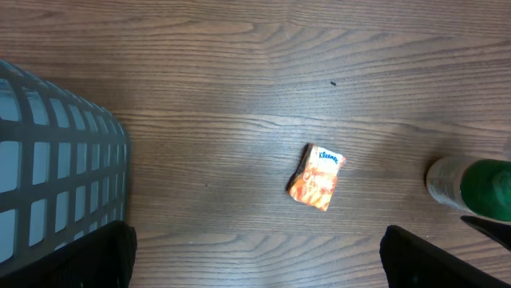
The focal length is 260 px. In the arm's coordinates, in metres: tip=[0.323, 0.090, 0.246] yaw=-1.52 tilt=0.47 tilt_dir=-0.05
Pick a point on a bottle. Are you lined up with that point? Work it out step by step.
Bottle: pixel (467, 180)
Going straight down, the gripper lands at: (245, 171)
Error right in the image ~ 0.251 m
Error up in the image ~ -0.003 m
Image right, in the arm's axes = (cos(yaw), sin(yaw)) = (cos(-1.52), sin(-1.52)) = (0.051, -0.999)
Image up, in the arm's axes = (-sin(yaw), cos(yaw)) = (0.999, 0.051)
Move = error right * image right + error up * image up = 0.251 * (0.051, -0.999) + (-0.003) * (0.999, 0.051) = (0.010, -0.251) m
Target = tip + move = (0.323, 0.090) + (0.010, -0.251) = (0.333, -0.161) m
Length of the move = sqrt(0.010**2 + (-0.251)**2) = 0.251 m
Lined up (within 0.02 m)? 0.251 >= 0.02, so no
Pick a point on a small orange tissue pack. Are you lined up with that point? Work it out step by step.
Small orange tissue pack: pixel (314, 181)
Going straight down, the gripper lands at: (245, 171)
Error right in the image ~ 0.086 m
Error up in the image ~ -0.008 m
Image right, in the arm's axes = (cos(yaw), sin(yaw)) = (cos(-1.52), sin(-1.52)) = (0.051, -0.999)
Image up, in the arm's axes = (-sin(yaw), cos(yaw)) = (0.999, 0.051)
Move = error right * image right + error up * image up = 0.086 * (0.051, -0.999) + (-0.008) * (0.999, 0.051) = (-0.004, -0.086) m
Target = tip + move = (0.323, 0.090) + (-0.004, -0.086) = (0.319, 0.004) m
Length of the move = sqrt((-0.004)**2 + (-0.086)**2) = 0.086 m
Lined up (within 0.02 m)? 0.086 >= 0.02, so no
